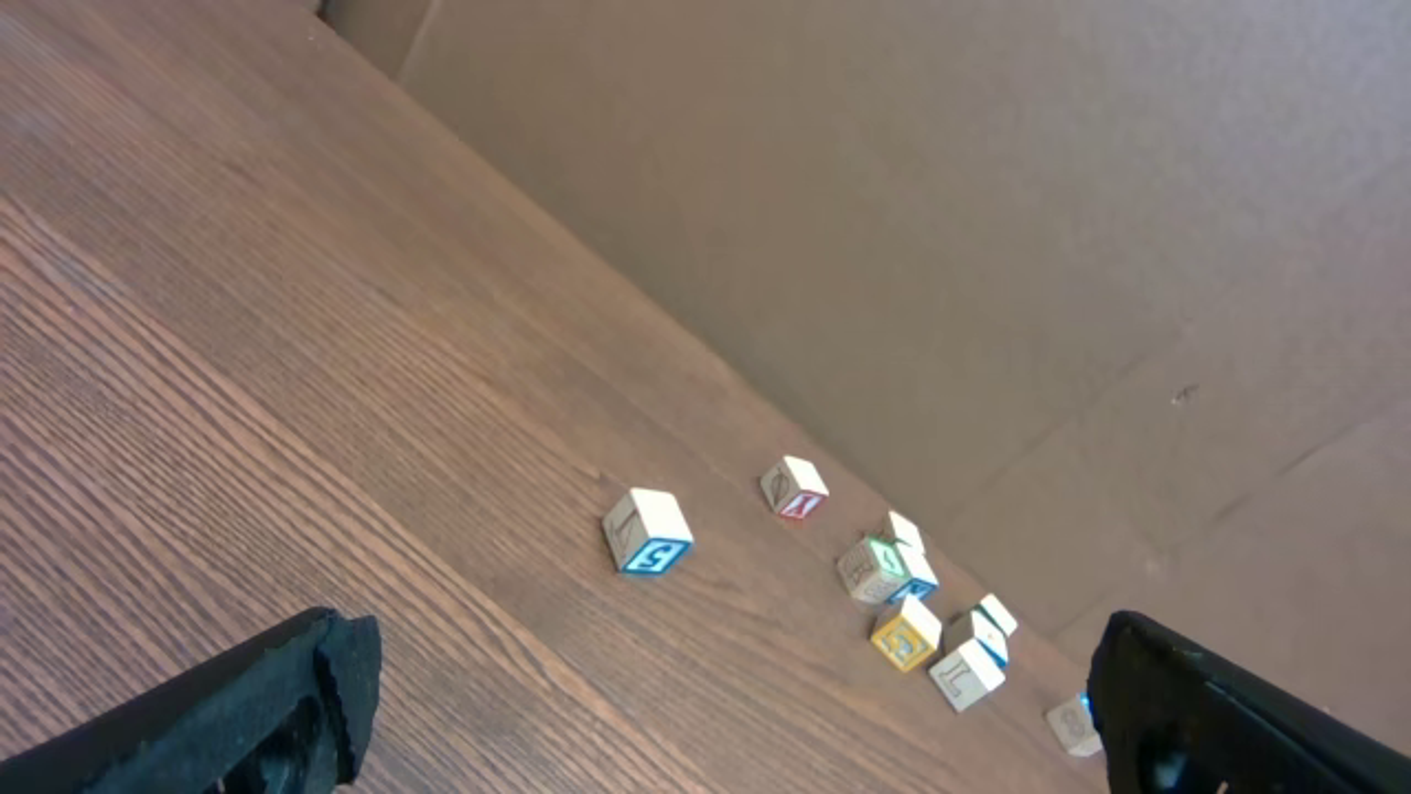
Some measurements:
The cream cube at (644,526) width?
Roughly 1.5 in.

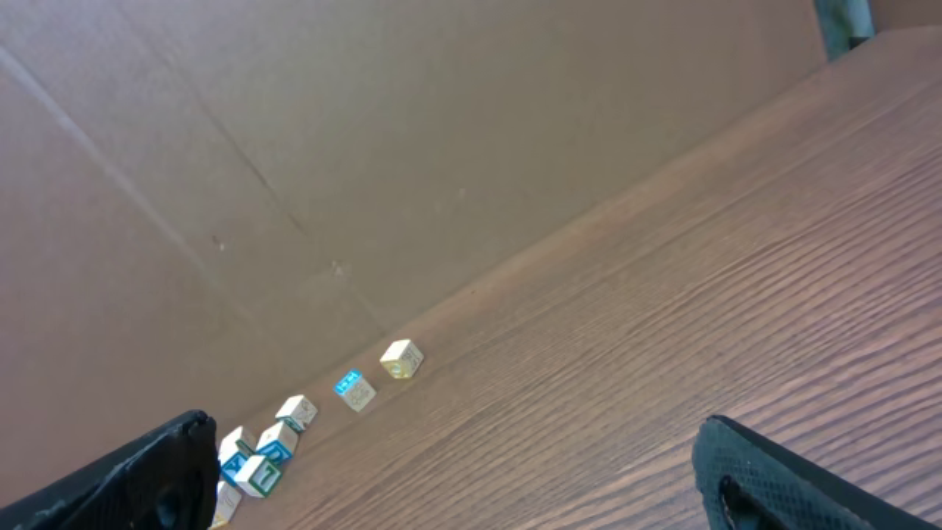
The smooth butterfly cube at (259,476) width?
Roughly 1.5 in.

